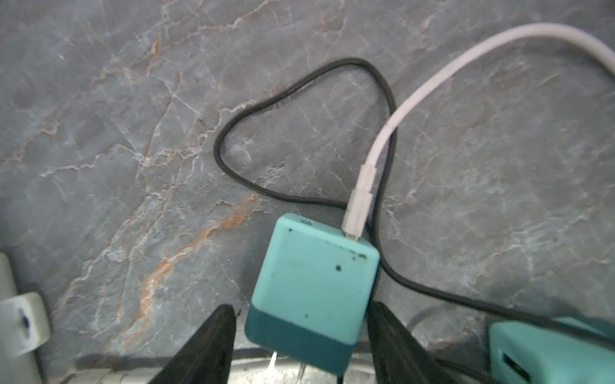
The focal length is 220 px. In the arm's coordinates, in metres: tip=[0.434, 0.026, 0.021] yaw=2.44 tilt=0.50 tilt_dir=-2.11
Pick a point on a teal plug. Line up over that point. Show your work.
Teal plug: at (535, 355)
Spot straight below the gripper: (298, 312)
Gap right in the picture ≈ 0.086 m
Gap up in the picture ≈ -0.006 m
Picture right, in the arm's axes = (cos(yaw), sin(yaw)) = (cos(2.44), sin(2.44)) = (-0.764, 0.645)
Picture up, in the arm's axes = (-sin(yaw), cos(yaw)) = (-0.645, -0.764)
Move = gap right × picture right + gap up × picture up = 0.086 × (-0.764, 0.645) + (-0.006) × (-0.645, -0.764) = (-0.062, 0.060) m
Goal = tip + move = (0.434, 0.026) + (-0.062, 0.060) = (0.372, 0.086) m
Length of the move = √((-0.062)² + 0.060²) = 0.086 m
Already lined up (within 0.02 m)? 0.086 ≥ 0.02, so no
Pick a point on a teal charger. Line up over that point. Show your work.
Teal charger: at (312, 290)
Spot straight below the gripper: (298, 312)
Gap right in the picture ≈ 0.007 m
Gap up in the picture ≈ 0.016 m
Picture right, in the arm's axes = (cos(yaw), sin(yaw)) = (cos(2.44), sin(2.44)) = (-0.764, 0.645)
Picture up, in the arm's axes = (-sin(yaw), cos(yaw)) = (-0.645, -0.764)
Move = gap right × picture right + gap up × picture up = 0.007 × (-0.764, 0.645) + 0.016 × (-0.645, -0.764) = (-0.016, -0.008) m
Goal = tip + move = (0.434, 0.026) + (-0.016, -0.008) = (0.418, 0.018) m
Length of the move = √((-0.016)² + (-0.008)²) = 0.018 m
Already lined up (within 0.02 m)? 0.018 < 0.02, so yes
